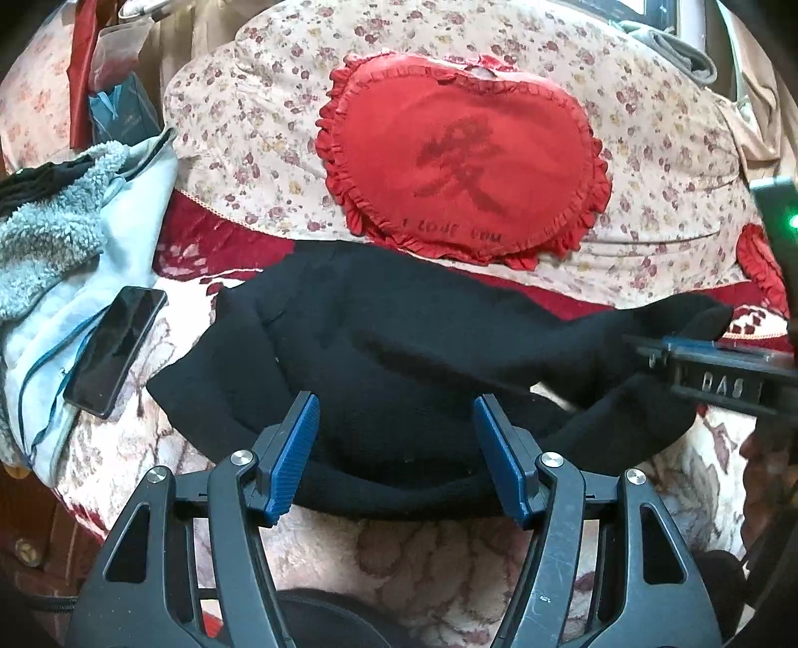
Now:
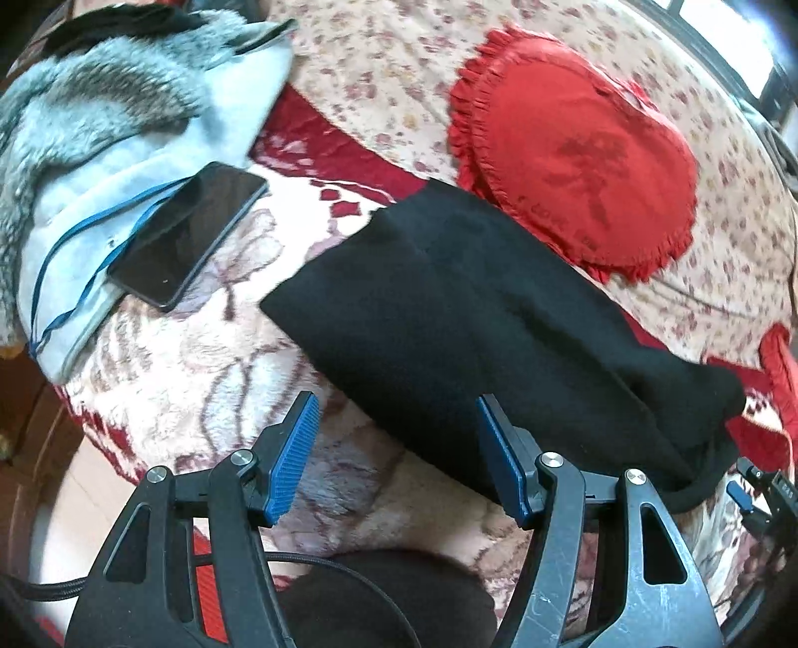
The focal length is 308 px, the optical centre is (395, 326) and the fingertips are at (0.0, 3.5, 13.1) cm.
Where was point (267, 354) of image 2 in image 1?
[166, 437]
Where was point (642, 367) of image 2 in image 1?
[559, 349]
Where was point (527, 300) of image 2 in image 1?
[381, 328]
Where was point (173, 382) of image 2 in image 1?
[116, 470]
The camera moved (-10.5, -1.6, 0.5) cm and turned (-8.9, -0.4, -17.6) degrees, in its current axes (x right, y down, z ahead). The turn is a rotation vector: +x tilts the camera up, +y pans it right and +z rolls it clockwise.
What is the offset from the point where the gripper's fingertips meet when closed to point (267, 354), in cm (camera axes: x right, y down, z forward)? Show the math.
Same point in image 1: (166, 437)
Lens distortion: too large to triangulate
Estimated depth ≈ 17.1 cm
Right of the camera ≈ -7.6 cm
Down from the camera ≈ 1.6 cm
From the fingertips = (right, down, depth) − fingertips = (-7.6, 1.6, 17.1) − (0.0, 3.5, 13.1) = (-7.6, -1.9, 4.0) cm
Would the fingertips close on that exact spot? no
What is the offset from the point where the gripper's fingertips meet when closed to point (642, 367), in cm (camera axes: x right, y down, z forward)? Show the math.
Same point in image 1: (559, 349)
Lens distortion: too large to triangulate
Estimated depth ≈ 20.8 cm
Right of the camera ≈ 22.0 cm
Down from the camera ≈ 3.6 cm
From the fingertips = (right, down, depth) − fingertips = (22.0, 3.6, 20.8) − (0.0, 3.5, 13.1) = (22.0, 0.1, 7.7) cm
Would the fingertips close on that exact spot? no
